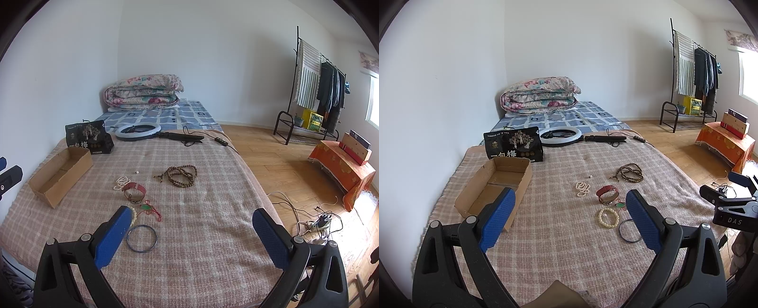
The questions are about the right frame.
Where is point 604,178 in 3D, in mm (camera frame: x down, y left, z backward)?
(100, -120, -480)

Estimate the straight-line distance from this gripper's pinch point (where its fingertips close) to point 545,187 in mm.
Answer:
346

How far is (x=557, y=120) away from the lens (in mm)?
1122

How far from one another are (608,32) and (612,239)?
6.935 ft

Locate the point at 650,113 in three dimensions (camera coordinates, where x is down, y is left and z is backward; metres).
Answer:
(-0.582, -1.318, -2.051)

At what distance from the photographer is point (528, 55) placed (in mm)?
1437

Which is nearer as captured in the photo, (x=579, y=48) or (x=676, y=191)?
(x=676, y=191)

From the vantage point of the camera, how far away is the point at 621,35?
4.717ft

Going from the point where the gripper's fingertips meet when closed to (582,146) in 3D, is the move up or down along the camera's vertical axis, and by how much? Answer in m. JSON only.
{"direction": "up", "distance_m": 0.046}

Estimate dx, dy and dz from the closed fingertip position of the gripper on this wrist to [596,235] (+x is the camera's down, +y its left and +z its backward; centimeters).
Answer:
(17.1, -6.6, -16.8)

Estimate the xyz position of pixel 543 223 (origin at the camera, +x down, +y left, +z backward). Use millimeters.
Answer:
(190, 65, -337)

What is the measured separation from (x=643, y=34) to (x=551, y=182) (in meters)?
2.321

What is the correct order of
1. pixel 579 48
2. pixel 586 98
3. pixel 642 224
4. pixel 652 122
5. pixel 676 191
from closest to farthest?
pixel 642 224 < pixel 676 191 < pixel 579 48 < pixel 586 98 < pixel 652 122

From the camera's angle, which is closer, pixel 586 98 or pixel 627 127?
pixel 627 127

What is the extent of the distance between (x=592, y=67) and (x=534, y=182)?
167.8 cm

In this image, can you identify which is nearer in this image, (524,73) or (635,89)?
(524,73)

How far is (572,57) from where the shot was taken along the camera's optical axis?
1.543 m

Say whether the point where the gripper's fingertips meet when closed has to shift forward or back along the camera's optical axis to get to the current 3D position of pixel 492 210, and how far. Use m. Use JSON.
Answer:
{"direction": "back", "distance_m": 0.051}

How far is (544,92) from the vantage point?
4.069ft

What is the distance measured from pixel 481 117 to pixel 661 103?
2.471 metres

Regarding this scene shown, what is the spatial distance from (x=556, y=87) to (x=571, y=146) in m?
0.756

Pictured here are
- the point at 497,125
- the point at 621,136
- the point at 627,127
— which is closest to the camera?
the point at 621,136

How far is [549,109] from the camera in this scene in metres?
1.330

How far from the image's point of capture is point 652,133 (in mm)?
1630

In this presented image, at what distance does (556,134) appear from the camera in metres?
0.852

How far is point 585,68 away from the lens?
162.8cm

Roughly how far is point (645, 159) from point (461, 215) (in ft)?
2.303
